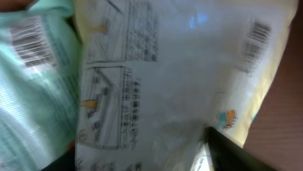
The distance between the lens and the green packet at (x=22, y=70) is 8.2 centimeters.
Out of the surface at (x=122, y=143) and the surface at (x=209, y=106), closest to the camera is the surface at (x=122, y=143).
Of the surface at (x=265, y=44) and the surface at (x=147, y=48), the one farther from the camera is the surface at (x=265, y=44).
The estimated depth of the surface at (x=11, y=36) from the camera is 8.1 centimeters.
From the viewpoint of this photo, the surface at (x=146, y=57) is 8.1 centimeters away.
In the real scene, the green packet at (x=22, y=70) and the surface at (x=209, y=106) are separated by 10.2 centimeters, point to point.
